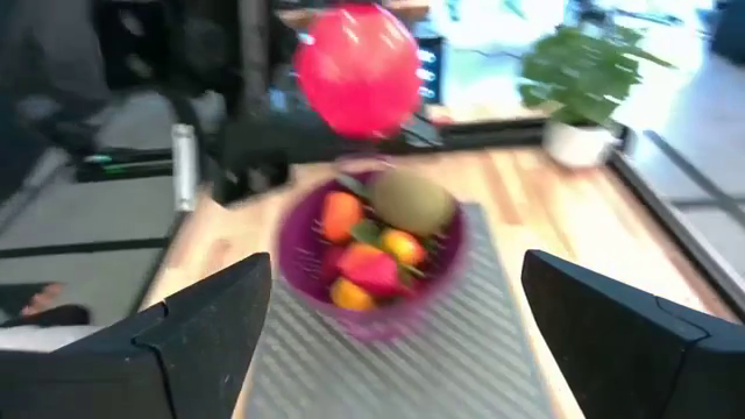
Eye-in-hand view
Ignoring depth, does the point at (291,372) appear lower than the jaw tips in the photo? Yes.
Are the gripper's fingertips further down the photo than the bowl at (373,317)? No.
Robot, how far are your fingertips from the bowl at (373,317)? The distance from the fingertips to the bowl at (373,317) is 14.3 cm.
